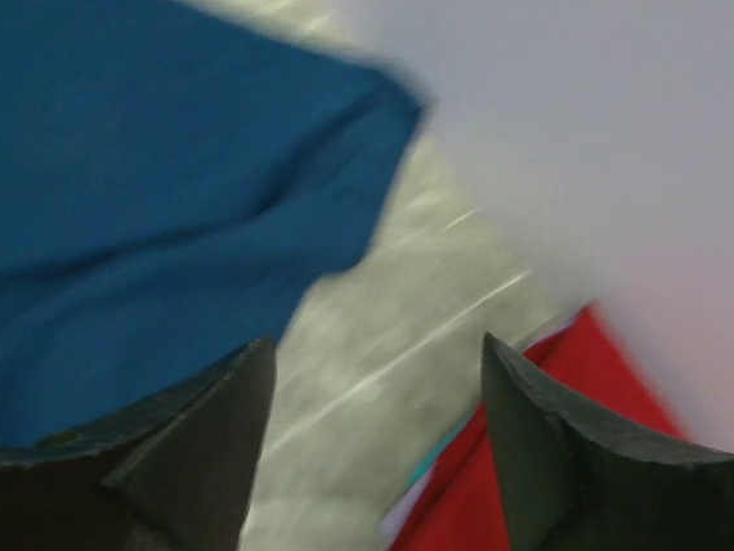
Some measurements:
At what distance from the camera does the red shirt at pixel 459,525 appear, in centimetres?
Its depth is about 30.2 cm.
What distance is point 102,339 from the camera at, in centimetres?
It's roughly 28.9 cm from the lens.
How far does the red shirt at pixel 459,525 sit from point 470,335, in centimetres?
Somewhere around 13.7 cm.
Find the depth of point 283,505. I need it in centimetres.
Roughly 32.6 cm from the viewpoint.
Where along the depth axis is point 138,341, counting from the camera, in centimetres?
29.7 cm from the camera.
